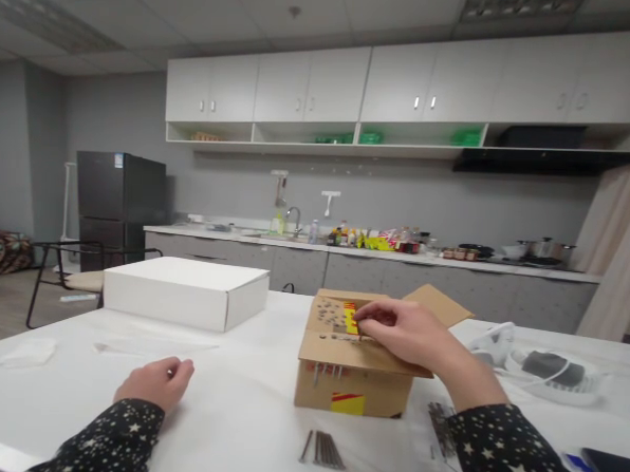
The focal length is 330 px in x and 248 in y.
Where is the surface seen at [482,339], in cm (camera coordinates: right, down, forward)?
(34.9, 29.1, 69.1)

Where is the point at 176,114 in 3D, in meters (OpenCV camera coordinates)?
(-1.166, -1.323, 2.869)

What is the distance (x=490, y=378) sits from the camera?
11.26 inches

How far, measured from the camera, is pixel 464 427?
0.262 m

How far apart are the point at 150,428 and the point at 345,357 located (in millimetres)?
235

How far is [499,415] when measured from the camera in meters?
0.255

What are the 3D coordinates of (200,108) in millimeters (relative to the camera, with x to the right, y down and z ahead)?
(-913, -1310, 2728)

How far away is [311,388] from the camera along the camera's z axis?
0.426 metres

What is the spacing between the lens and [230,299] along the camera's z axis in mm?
694

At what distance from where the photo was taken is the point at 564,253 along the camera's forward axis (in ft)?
8.295

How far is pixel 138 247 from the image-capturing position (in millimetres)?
3138

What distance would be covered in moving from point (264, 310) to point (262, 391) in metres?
0.480

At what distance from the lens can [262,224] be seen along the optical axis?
121.67 inches

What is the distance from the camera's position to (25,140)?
342.9cm
